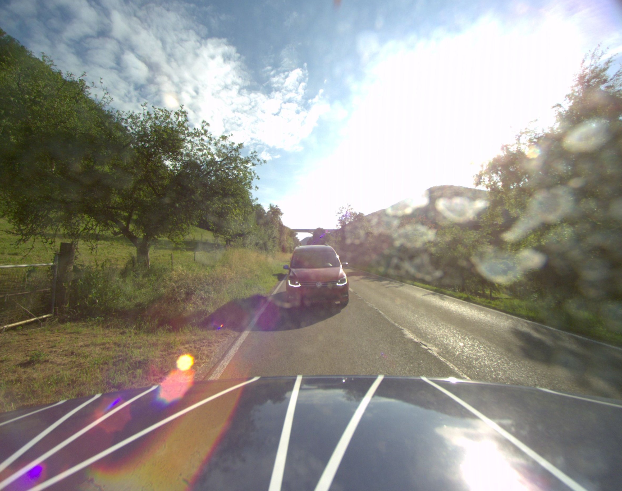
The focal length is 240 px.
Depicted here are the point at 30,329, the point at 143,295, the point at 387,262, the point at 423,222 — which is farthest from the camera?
the point at 387,262

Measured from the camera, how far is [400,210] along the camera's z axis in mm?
22853

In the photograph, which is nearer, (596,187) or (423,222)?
(596,187)

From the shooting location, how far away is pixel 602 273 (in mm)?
7951

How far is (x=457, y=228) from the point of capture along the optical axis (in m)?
17.2

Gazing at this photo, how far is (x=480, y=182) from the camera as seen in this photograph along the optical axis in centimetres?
1450

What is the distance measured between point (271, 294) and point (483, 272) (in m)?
11.3

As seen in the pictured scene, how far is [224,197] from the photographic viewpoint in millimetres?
9432

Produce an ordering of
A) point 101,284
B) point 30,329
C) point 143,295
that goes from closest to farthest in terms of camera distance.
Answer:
point 30,329 → point 101,284 → point 143,295

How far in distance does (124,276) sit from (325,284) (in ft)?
20.2

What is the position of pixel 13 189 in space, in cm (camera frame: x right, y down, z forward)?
(-896, -167, 690)

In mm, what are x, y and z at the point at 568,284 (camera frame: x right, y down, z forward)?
(8705, 1339, 8519)

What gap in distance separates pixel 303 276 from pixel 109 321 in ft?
15.7

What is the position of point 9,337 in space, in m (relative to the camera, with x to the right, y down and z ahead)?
(-5.63, 1.71, 4.15)

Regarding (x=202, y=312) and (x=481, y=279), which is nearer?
(x=202, y=312)

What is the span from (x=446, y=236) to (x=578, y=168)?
6.16 metres

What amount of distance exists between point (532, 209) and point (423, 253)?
6.62 meters

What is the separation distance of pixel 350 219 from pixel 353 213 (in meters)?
3.79

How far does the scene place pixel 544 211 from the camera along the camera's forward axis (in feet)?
39.5

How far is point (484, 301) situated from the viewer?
41.9 feet

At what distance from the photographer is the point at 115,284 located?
6438 millimetres

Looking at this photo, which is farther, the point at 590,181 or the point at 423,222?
the point at 423,222

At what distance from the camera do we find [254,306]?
7366mm
